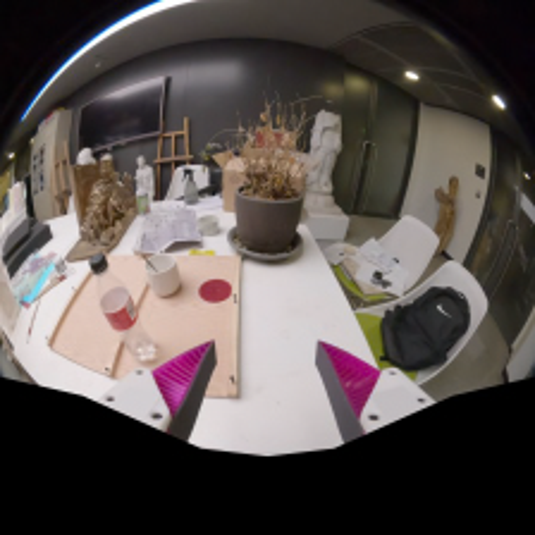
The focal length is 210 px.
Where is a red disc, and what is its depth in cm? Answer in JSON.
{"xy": [216, 290], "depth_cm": 54.9}
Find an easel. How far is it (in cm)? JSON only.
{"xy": [187, 156], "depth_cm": 211.9}
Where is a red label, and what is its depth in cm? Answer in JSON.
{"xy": [120, 321], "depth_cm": 26.5}
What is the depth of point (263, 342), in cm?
43.3
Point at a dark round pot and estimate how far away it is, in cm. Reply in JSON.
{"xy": [263, 225], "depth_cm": 62.0}
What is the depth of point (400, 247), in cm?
119.8
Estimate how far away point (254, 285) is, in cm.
58.6
